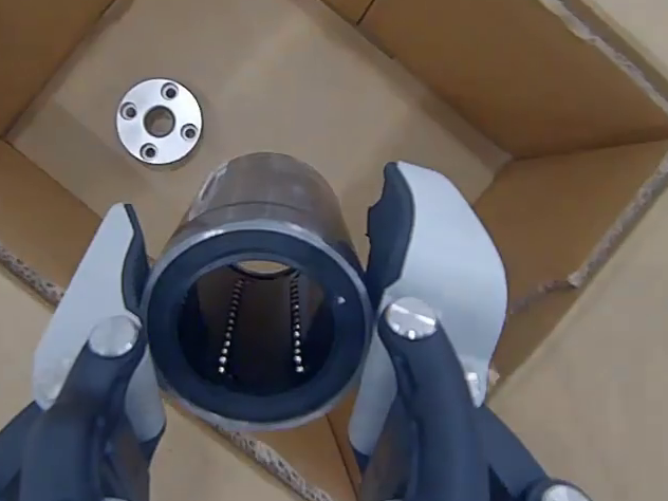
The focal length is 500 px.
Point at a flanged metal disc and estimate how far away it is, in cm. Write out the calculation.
Location: (156, 114)
Endpoints: (159, 78), (159, 164)
Span in the image = 164 - 78 = 86 px
Actual span: about 5.7 cm
Distance from the camera = focal length * actual span / span in the image = 500 * 5.7 / 86 = 33.1 cm
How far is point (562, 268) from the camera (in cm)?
22.3
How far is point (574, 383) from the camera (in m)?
0.200
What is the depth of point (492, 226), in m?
0.318
